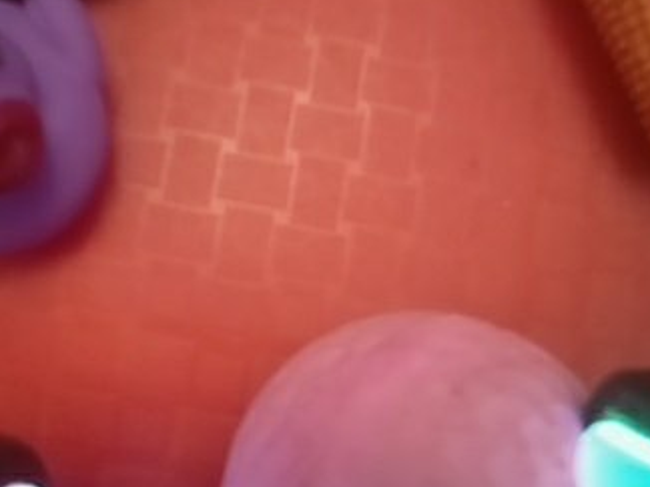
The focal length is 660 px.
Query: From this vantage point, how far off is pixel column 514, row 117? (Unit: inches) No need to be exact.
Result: 3 inches.
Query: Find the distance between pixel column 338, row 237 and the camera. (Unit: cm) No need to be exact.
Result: 8 centimeters.
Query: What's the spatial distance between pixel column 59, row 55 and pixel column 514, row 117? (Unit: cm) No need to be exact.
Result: 6 centimeters.
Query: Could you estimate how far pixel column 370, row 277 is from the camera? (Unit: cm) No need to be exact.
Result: 8 centimeters.
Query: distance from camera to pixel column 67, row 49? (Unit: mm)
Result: 75 millimeters.
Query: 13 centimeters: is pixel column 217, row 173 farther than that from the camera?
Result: No.
